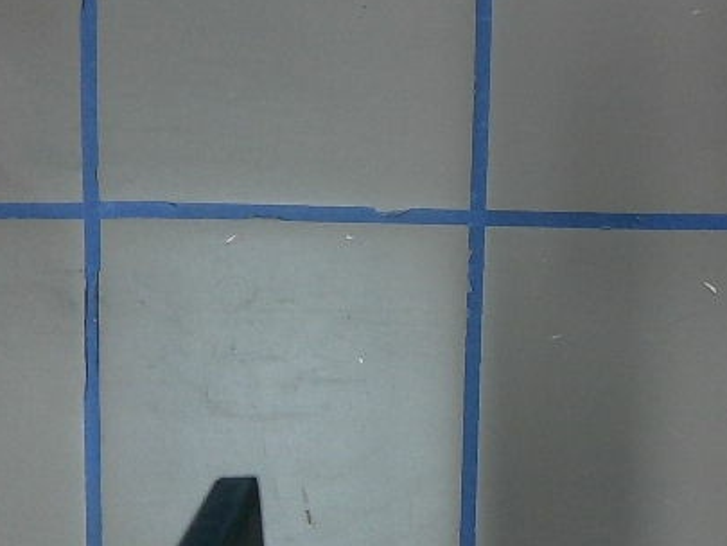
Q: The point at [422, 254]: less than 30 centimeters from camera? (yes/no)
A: No.
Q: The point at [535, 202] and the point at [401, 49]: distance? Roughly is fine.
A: Somewhere around 12 centimeters.
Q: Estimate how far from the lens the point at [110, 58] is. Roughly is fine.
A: About 53 centimeters from the camera.
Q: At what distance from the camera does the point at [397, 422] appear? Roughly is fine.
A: Roughly 53 centimeters.
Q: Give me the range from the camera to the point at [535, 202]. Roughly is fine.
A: 51 centimeters or so.
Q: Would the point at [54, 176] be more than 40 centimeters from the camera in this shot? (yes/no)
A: Yes.
